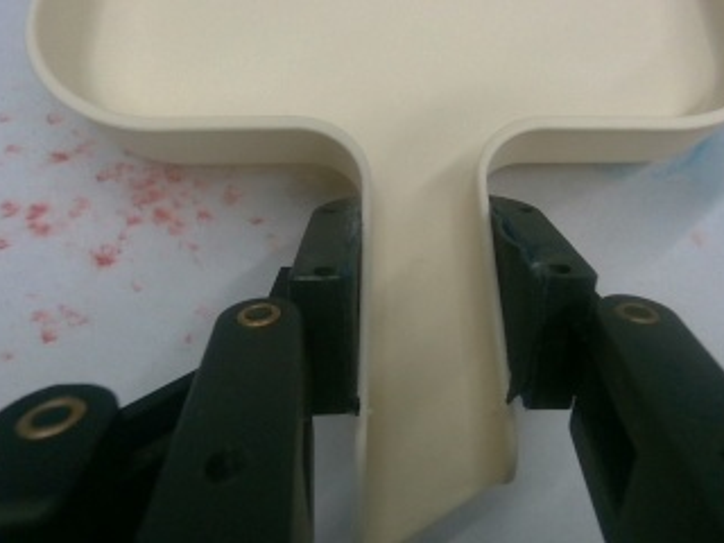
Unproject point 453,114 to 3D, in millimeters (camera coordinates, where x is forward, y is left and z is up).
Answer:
(117, -22, 38)

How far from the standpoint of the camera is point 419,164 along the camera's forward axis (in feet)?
0.367

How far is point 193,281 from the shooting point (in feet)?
0.402

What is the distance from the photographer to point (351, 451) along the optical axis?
0.103 meters

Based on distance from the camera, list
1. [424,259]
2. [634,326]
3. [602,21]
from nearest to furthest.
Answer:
[634,326], [424,259], [602,21]

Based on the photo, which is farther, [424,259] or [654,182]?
[654,182]

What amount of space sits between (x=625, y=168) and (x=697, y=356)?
0.086 metres

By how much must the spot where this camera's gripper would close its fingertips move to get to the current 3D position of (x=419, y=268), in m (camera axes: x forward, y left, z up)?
(-0.003, 0.000, -0.004)

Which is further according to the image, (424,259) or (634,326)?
(424,259)

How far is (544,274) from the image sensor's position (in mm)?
70

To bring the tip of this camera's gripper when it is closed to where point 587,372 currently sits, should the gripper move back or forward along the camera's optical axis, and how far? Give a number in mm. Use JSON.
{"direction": "back", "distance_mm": 39}

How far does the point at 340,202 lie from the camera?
0.333ft

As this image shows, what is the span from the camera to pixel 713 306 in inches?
4.65

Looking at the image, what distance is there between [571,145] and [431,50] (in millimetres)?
46

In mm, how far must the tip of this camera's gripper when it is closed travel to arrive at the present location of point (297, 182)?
39

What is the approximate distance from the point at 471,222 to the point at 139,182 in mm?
85

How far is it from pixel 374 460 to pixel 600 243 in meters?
0.079

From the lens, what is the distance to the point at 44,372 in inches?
4.62

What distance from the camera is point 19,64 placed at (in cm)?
13.9

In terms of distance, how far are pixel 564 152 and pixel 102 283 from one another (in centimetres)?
11.2

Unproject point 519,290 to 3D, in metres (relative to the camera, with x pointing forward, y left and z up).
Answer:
(0.078, -0.026, -0.003)

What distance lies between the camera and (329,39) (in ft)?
0.414

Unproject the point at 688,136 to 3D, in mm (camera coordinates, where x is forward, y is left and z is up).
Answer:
(98, -68, 28)

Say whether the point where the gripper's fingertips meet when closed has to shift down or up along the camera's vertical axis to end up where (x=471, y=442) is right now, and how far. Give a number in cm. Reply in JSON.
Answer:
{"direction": "down", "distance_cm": 3.8}

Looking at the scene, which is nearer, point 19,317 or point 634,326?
point 634,326

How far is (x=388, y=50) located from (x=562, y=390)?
0.093 metres

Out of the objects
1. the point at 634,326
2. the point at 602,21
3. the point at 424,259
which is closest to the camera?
the point at 634,326
